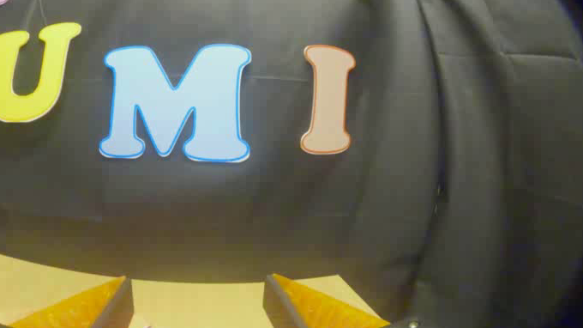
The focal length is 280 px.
<question>Give an estimate of the distance between the point at [3, 242] and the point at [253, 138].
(A) 80.9 centimeters
(B) 37.8 centimeters
(C) 17.7 centimeters</question>
<answer>A</answer>
<question>Give me the depth of the point at [276, 89].
(A) 69.2 centimeters
(B) 119.5 centimeters</question>
<answer>A</answer>
<question>What's the distance to the point at [219, 260] from the camera position?
(A) 67.3 centimeters
(B) 33.6 centimeters
(C) 8.4 centimeters
(D) 16.8 centimeters</question>
<answer>A</answer>
<question>What depth would a depth sensor at the camera report for the point at [190, 194]?
(A) 39.8 centimeters
(B) 97.0 centimeters
(C) 25.5 centimeters
(D) 62.1 centimeters</question>
<answer>D</answer>
<question>The point at [253, 138] — depth?
(A) 409.8 centimeters
(B) 122.6 centimeters
(C) 67.1 centimeters
(D) 224.1 centimeters</question>
<answer>C</answer>
<question>Tell me the distance from the viewpoint to the point at [190, 77].
(A) 142.1 centimeters
(B) 39.7 centimeters
(C) 60.7 centimeters
(D) 92.9 centimeters</question>
<answer>C</answer>
